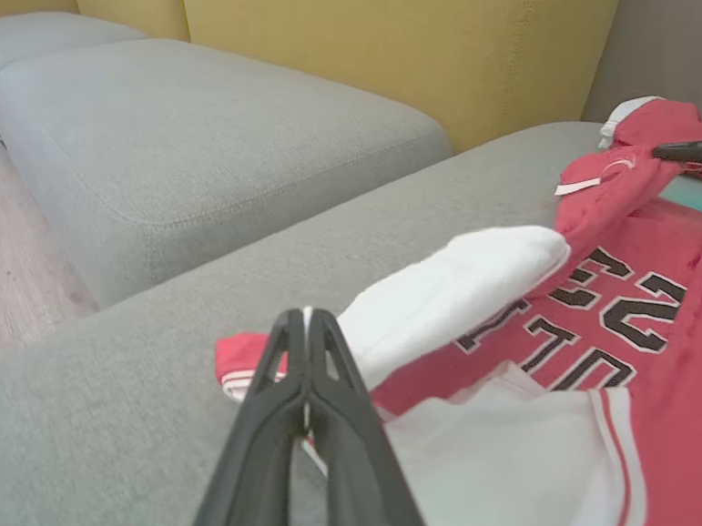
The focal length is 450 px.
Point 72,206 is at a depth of 57.0 cm.
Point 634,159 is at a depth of 37.5 cm.
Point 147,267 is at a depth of 47.1 cm.
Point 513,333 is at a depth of 26.7 cm.
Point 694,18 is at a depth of 75.6 cm.
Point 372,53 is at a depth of 86.3 cm.
